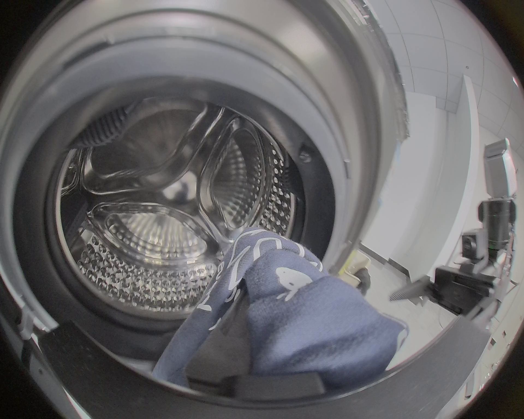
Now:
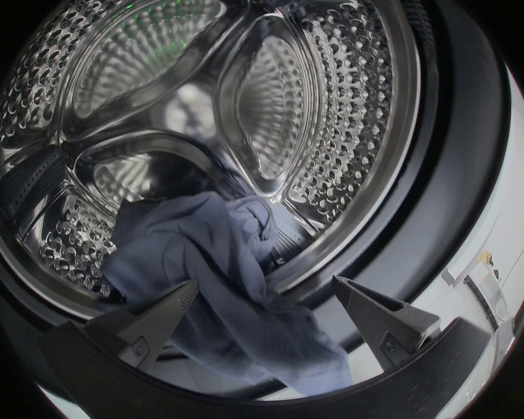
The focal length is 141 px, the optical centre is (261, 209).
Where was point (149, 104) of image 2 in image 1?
[153, 183]
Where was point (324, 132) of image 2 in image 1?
[270, 200]
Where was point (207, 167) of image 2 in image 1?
[189, 223]
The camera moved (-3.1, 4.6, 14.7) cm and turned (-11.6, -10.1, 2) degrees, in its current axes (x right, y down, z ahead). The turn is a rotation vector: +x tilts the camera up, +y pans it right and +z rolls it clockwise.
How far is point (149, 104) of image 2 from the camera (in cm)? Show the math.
Same point in image 1: (153, 183)
Lens distortion: too large to triangulate
Depth ~ 14.1 cm
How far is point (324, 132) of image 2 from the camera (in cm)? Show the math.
Same point in image 1: (270, 200)
Lens distortion: too large to triangulate
Depth ~ 25.3 cm
